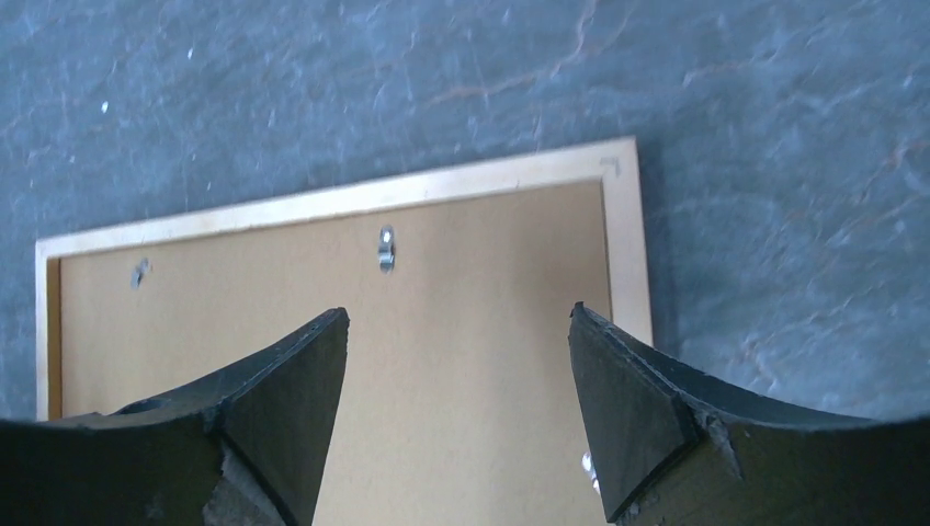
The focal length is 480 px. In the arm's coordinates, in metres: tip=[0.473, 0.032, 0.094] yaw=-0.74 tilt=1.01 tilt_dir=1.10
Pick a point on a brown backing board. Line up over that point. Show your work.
Brown backing board: pixel (460, 446)
Going straight down, the gripper lands at: (526, 310)
Offset right in the image ≈ -0.036 m
Offset up in the image ≈ -0.069 m
Image right, in the arm's axes = (cos(yaw), sin(yaw)) = (cos(-0.74), sin(-0.74)) = (0.738, -0.674)
Image up, in the arm's axes = (-sin(yaw), cos(yaw)) = (0.674, 0.738)
Move = offset right · image right + offset up · image up = -0.036 · (0.738, -0.674) + (-0.069) · (0.674, 0.738) = (-0.073, -0.027) m
Goal = tip + move = (0.473, 0.032) + (-0.073, -0.027) = (0.400, 0.005) m
Distance to move = √((-0.073)² + (-0.027)²) = 0.078 m
Lined up before moving (within 0.02 m)? 0.078 ≥ 0.02, so no
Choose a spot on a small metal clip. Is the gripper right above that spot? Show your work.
Small metal clip: pixel (385, 238)
Going straight down, the gripper lands at: (526, 310)
Offset right in the image ≈ -0.079 m
Offset up in the image ≈ 0.038 m
Image right, in the arm's axes = (cos(yaw), sin(yaw)) = (cos(-0.74), sin(-0.74)) = (0.738, -0.674)
Image up, in the arm's axes = (-sin(yaw), cos(yaw)) = (0.674, 0.738)
Move = offset right · image right + offset up · image up = -0.079 · (0.738, -0.674) + 0.038 · (0.674, 0.738) = (-0.033, 0.081) m
Goal = tip + move = (0.473, 0.032) + (-0.033, 0.081) = (0.440, 0.113) m
Distance to move = √((-0.033)² + 0.081²) = 0.087 m
Lined up (within 0.02 m)? 0.087 ≥ 0.02, so no
